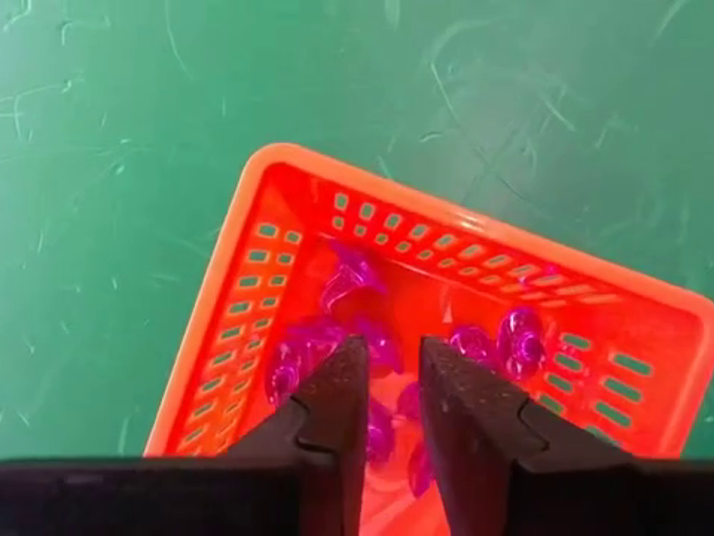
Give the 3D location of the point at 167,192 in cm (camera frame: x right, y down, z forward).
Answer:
(-6.4, -2.5, 16.2)

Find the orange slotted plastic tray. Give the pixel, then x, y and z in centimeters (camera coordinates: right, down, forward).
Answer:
[261, 244], at (-2.4, -0.6, 11.9)

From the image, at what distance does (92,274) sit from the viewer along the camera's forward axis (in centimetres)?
16.3

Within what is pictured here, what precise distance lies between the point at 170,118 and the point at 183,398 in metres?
0.099

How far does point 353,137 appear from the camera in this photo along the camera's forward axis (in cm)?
16.1

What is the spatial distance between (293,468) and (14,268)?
0.172m

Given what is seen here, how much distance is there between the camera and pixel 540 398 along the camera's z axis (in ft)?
0.510

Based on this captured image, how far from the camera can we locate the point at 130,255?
163 millimetres

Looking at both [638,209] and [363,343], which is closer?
[363,343]

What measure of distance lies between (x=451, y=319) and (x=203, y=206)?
9.2 cm

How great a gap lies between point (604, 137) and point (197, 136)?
13.6 centimetres

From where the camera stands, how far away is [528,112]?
0.161 m

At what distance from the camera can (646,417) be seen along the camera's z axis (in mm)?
114

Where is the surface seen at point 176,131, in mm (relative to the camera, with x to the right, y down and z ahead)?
(-61, -46, 161)

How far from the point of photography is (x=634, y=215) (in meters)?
0.163

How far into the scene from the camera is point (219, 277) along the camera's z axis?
104 millimetres

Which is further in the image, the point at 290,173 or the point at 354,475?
the point at 290,173

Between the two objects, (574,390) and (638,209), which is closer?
(574,390)
